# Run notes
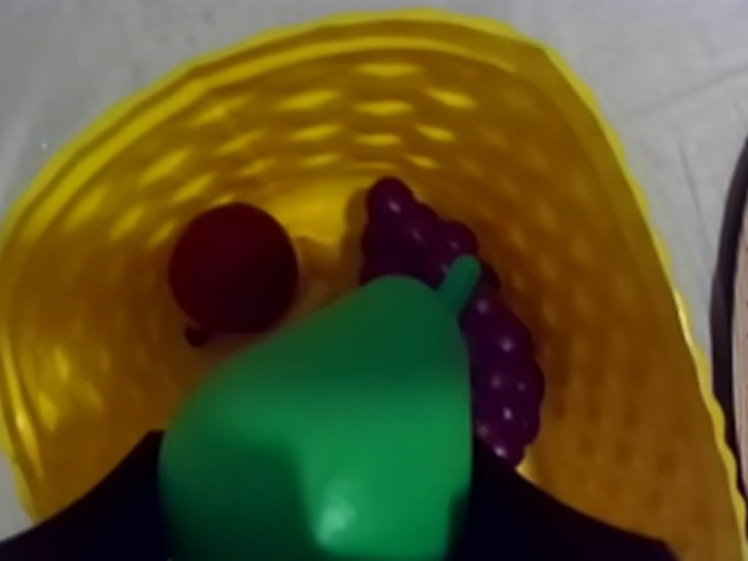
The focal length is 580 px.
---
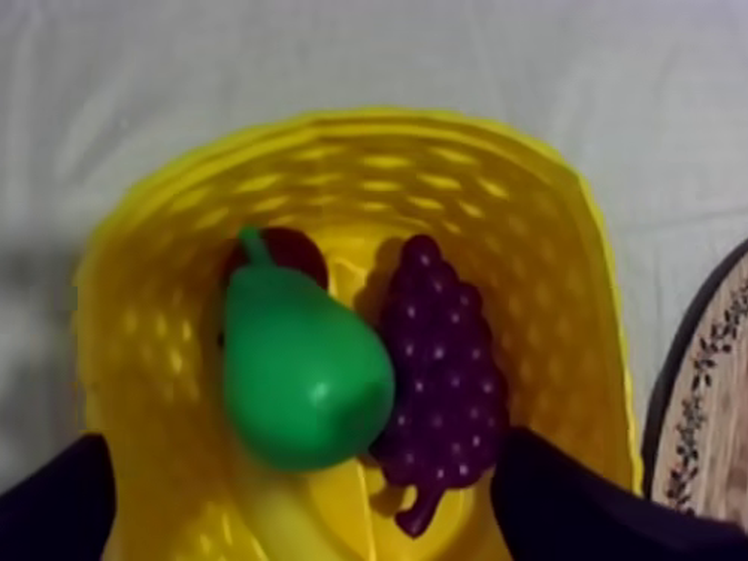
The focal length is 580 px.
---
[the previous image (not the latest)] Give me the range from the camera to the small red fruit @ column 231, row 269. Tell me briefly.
Around 215 mm.
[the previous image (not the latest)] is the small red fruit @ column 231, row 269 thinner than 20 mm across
No.
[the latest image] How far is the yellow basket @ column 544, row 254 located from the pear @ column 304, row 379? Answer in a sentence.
I get 107 mm.
